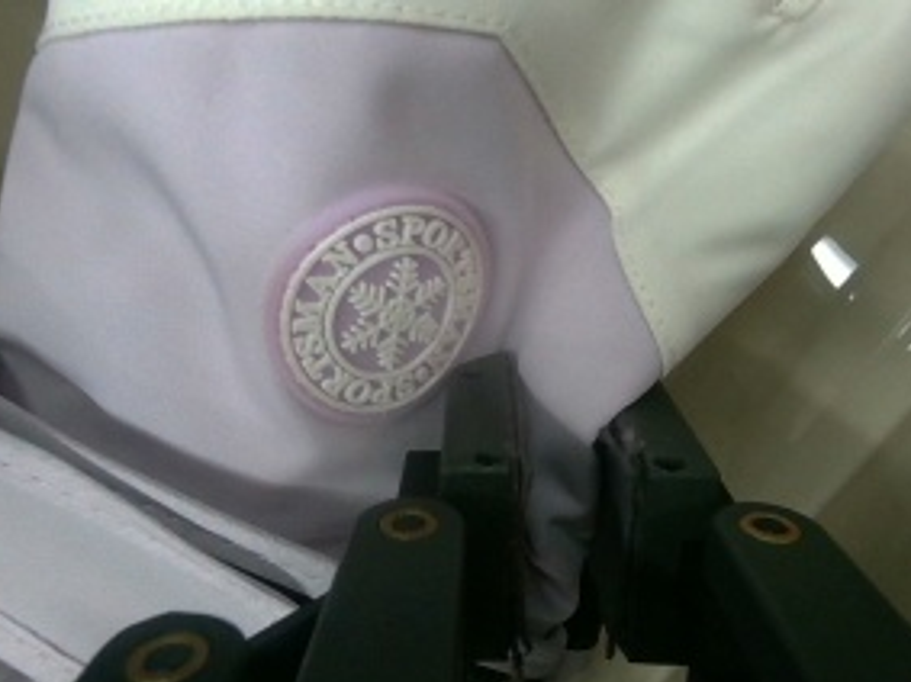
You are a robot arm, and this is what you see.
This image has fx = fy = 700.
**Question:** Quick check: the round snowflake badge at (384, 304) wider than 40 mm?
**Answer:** no

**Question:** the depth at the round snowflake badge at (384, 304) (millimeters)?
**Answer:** 84 mm

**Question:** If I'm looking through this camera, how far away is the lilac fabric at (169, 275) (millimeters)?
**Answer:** 81 mm

